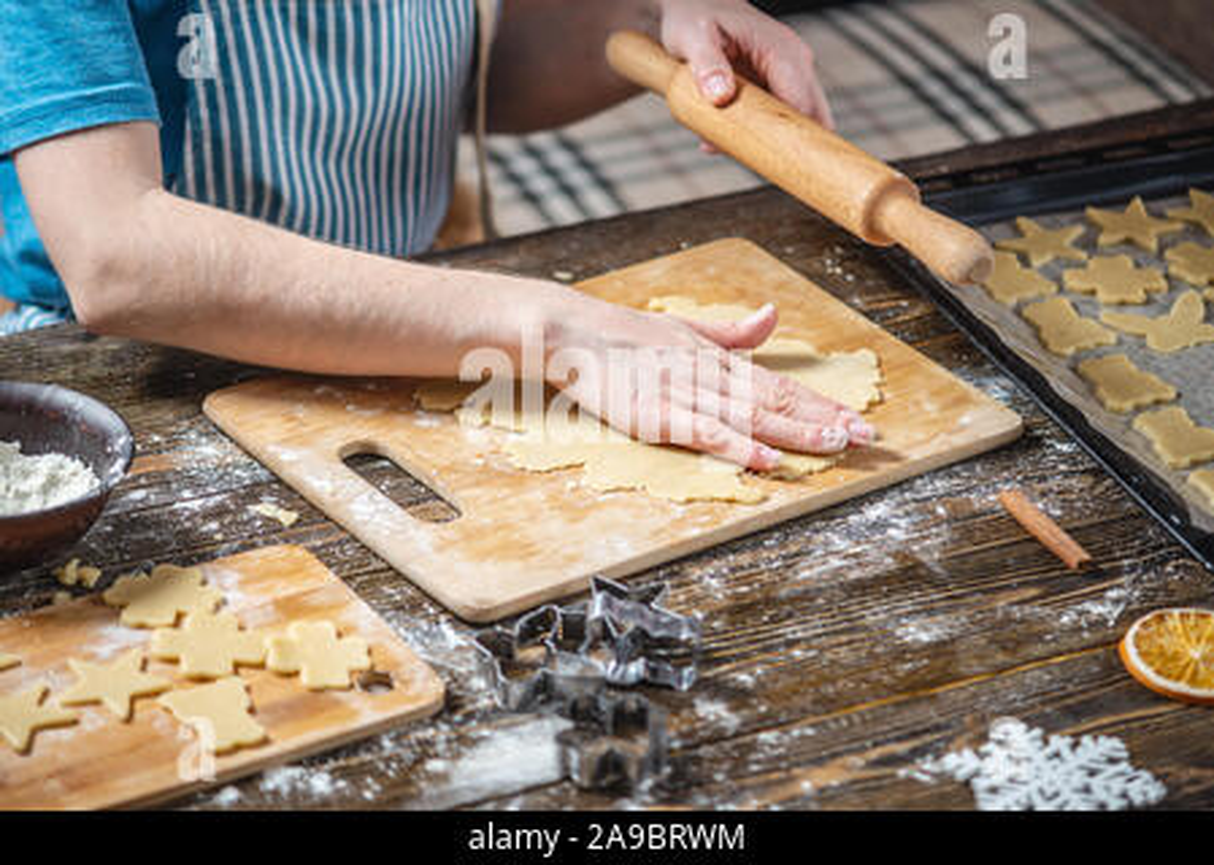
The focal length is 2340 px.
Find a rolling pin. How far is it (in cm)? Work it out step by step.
Pixel: (809, 163)
Edges: (609, 41), (988, 271)
Size in pixels = √((988 - 609)² + (271 - 41)²) = 443 px
True size ≈ 25.4 cm
Distance = focal length · true size / size in pixels = 2340 · 25.4 / 443 = 134.2 cm
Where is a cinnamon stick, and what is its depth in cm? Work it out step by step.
Pixel: (1045, 528)
Edges: (1001, 493), (1085, 563)
Size in pixels = √((1085 - 1001)² + (563 - 493)²) = 109 px
True size ≈ 5.8 cm
Distance = focal length · true size / size in pixels = 2340 · 5.8 / 109 = 124.5 cm
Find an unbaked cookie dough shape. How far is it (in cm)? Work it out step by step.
Pixel: (160, 596)
Edges: (104, 598), (220, 593)
Size in pixels = √((220 - 104)² + (598 - 593)²) = 116 px
True size ≈ 5.9 cm
Distance = focal length · true size / size in pixels = 2340 · 5.9 / 116 = 119.0 cm
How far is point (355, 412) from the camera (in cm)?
135.2
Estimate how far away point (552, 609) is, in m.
1.18
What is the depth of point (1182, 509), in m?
1.24
